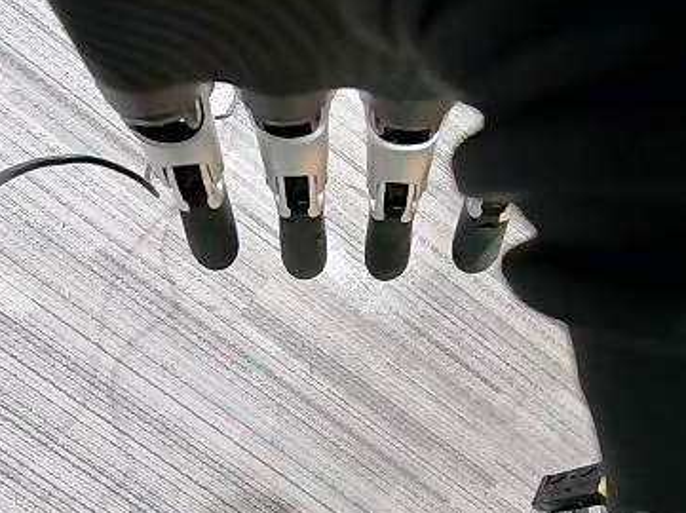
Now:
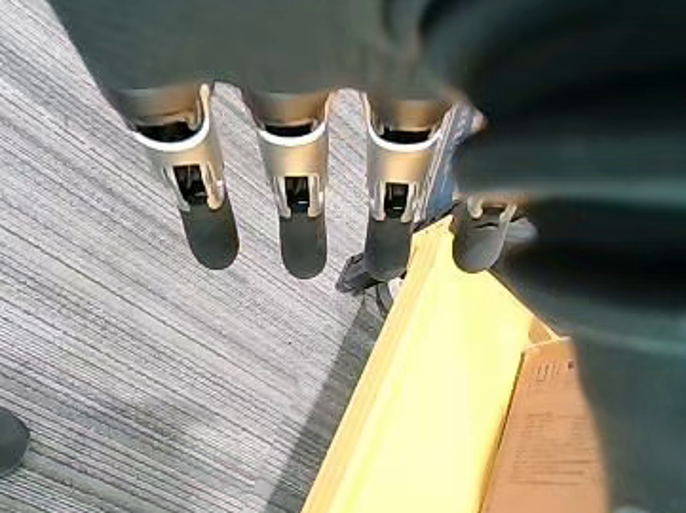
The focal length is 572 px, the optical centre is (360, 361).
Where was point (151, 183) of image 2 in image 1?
[372, 415]
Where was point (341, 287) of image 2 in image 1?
[537, 507]
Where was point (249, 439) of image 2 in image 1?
out of view
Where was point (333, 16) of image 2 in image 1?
on the gripper
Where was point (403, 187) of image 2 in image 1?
on the gripper
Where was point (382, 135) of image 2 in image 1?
on the gripper
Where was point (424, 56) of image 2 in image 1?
on the gripper
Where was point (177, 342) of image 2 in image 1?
out of view
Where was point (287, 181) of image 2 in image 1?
on the gripper
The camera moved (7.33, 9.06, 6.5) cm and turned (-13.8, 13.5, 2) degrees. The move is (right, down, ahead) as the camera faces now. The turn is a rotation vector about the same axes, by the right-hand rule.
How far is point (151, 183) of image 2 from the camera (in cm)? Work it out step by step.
Match in image 1: (372, 415)
Lens distortion: small
Corrected for the turn = (372, 415) rotated by (13.8, -13.5, -2) degrees = (234, 277)
Shift in y = 277 − 183 = 94 px
Pixels from centre = 277 − 361 = -84 px
Depth = (focal length × move down − pixels from centre × move ahead) / shift = (572 × 9.06 − (-84) × 6.5) / 94 = (5182.32 − (-546)) / 94 = 5728.32 / 94 = 60.9 cm
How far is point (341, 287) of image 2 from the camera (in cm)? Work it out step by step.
Match in image 1: (537, 507)
Lens distortion: small
Corrected for the turn = (537, 507) rotated by (13.8, -13.5, -2) degrees = (396, 359)
Shift in y = 359 − 287 = 72 px
Pixels from centre = 359 − 361 = -2 px
Depth = (focal length × move down − pixels from centre × move ahead) / shift = (572 × 9.06 − (-2) × 6.5) / 72 = (5182.32 − (-13)) / 72 = 5195.32 / 72 = 72.2 cm
